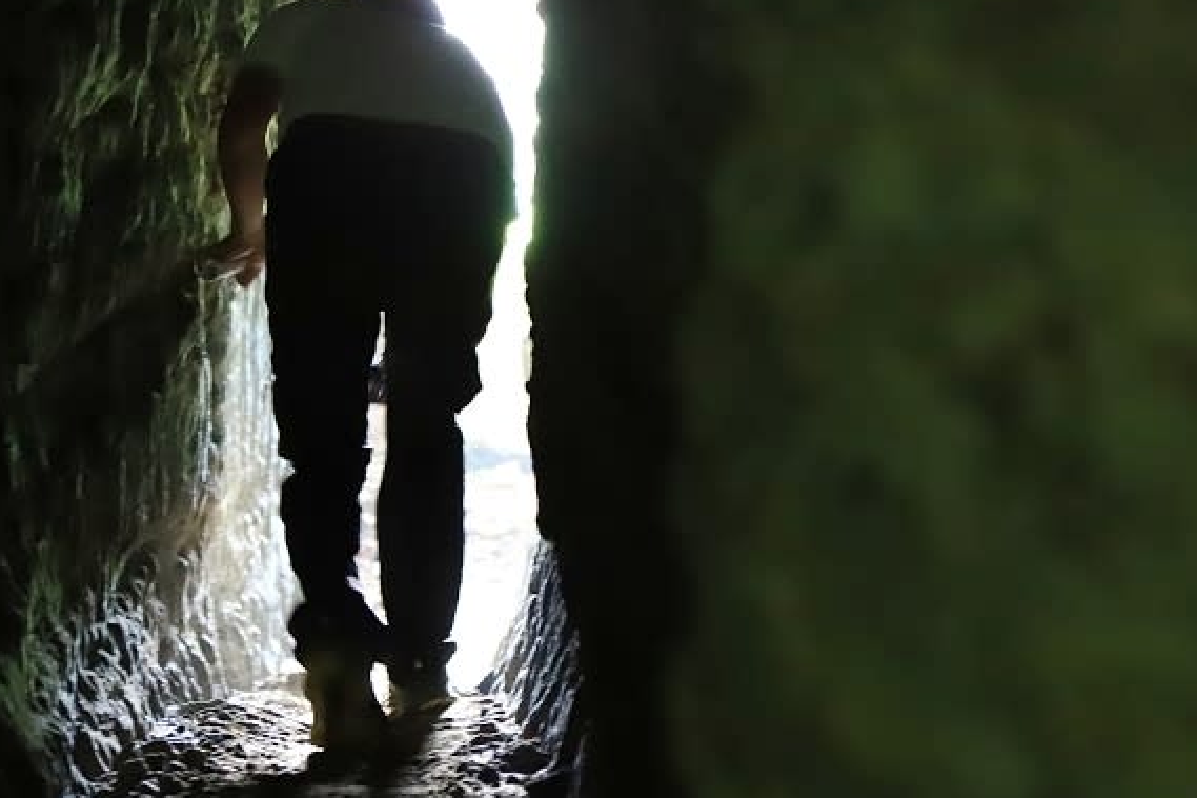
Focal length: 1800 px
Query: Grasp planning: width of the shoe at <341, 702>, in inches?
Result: 3.9
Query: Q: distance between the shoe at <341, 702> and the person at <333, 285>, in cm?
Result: 68.0
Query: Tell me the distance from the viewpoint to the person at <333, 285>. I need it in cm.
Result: 284.8
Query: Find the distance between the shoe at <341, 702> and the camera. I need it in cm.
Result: 295.3
